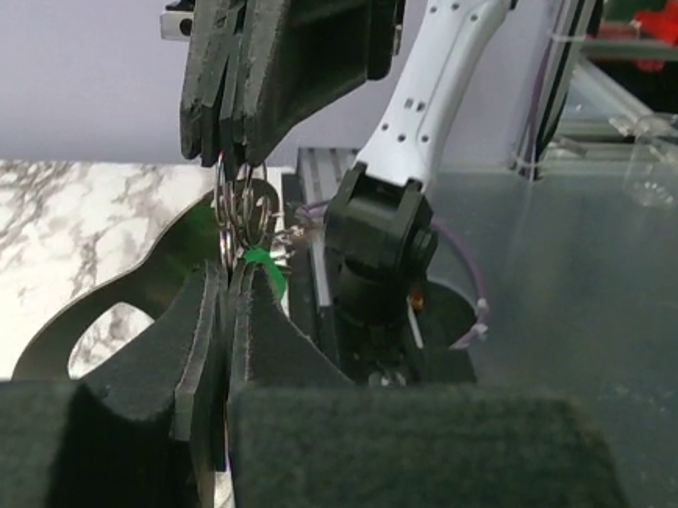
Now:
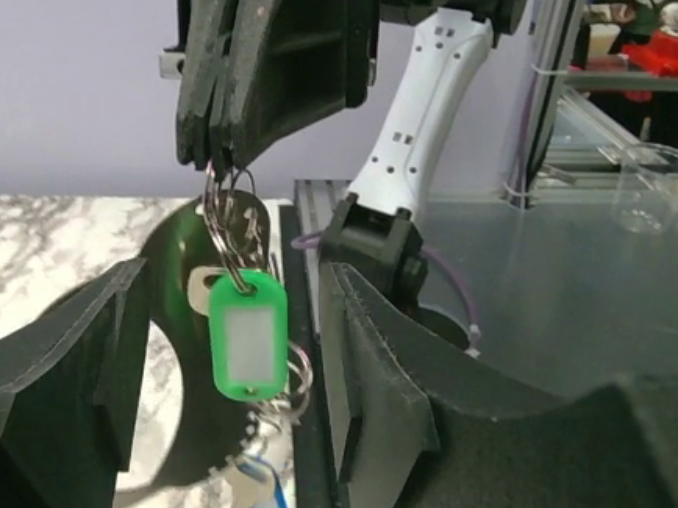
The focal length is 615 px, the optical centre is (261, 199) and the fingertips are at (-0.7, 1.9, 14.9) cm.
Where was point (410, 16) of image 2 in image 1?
out of view
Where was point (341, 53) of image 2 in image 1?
[365, 19]
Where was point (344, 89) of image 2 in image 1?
[366, 60]
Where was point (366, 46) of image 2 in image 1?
[392, 11]
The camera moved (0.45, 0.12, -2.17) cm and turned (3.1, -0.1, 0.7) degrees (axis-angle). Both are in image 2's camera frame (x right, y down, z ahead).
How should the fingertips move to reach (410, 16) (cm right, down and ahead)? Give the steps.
Match in image 1: out of view, so can't triangulate
Depth by eye ≈ 32.9 cm
Right of the camera = (x - centre x) · depth / focal length = (410 - 261) · 32.9 / 615 = 8.0 cm
Down from the camera = (y - centre y) · depth / focal length = (16 - 199) · 32.9 / 615 = -9.8 cm
From the fingertips = (right, down, depth) - fingertips = (8.0, -9.8, 32.9) - (-0.7, 1.9, 14.9) = (8.7, -11.7, 18.0) cm
Is that point where the fingertips would close? no
